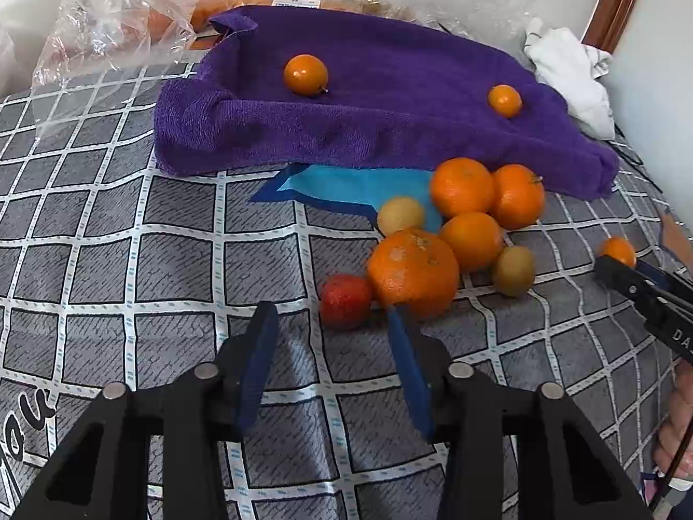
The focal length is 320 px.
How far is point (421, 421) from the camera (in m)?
0.062
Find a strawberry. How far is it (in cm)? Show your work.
Position in the image: (346, 302)
Edge pixels: (344, 330), (349, 273)
Apparent span = sqrt((349 - 344)^2 + (330 - 273)^2) = 57 px
Actual span: about 2.3 cm
Distance = focal length * actual span / apparent span = 320 * 2.3 / 57 = 12.9 cm
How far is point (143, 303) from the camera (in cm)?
11.8
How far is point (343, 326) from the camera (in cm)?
12.5
